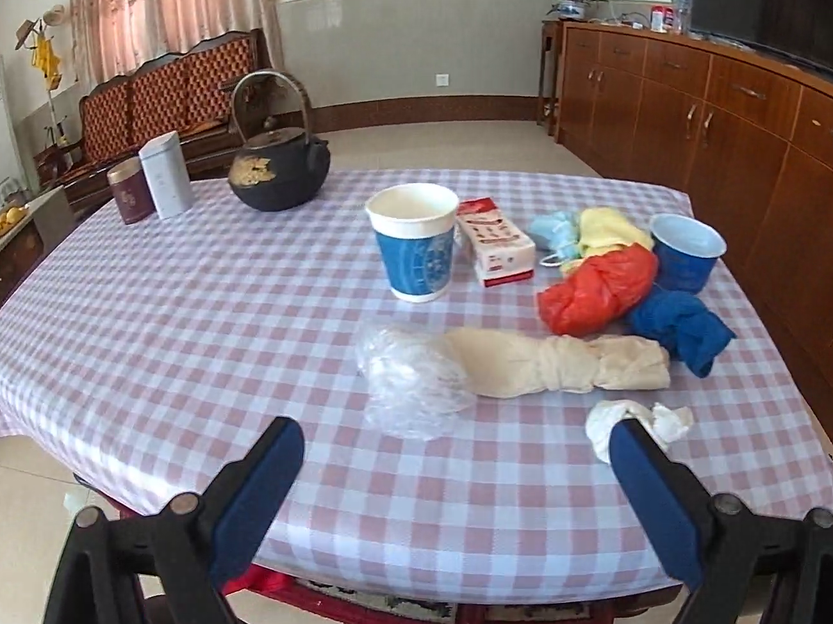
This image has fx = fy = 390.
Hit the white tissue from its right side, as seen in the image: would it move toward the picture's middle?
yes
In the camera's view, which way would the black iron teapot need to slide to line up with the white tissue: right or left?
right
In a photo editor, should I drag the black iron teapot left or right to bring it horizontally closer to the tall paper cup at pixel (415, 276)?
right
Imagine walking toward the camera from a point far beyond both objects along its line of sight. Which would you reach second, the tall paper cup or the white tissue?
the white tissue
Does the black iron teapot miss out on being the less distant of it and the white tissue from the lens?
yes
